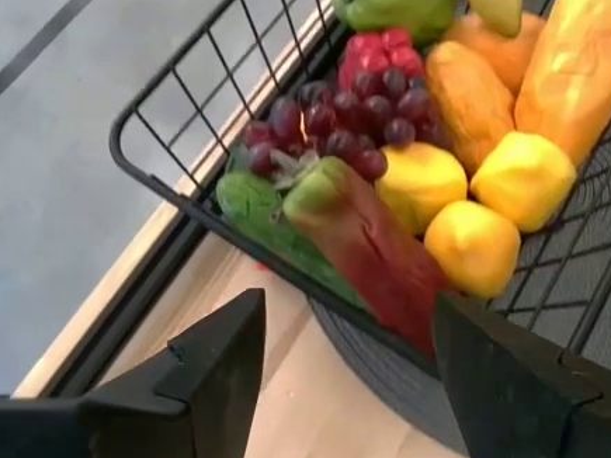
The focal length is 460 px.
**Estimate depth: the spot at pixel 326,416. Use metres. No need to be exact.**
around 0.28 m

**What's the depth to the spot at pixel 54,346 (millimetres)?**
around 304 mm

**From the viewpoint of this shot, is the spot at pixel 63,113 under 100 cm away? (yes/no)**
no

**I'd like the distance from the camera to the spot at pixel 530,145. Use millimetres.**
around 233 mm

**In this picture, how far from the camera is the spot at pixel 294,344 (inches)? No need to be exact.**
around 12 in

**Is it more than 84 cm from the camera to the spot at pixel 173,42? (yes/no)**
yes

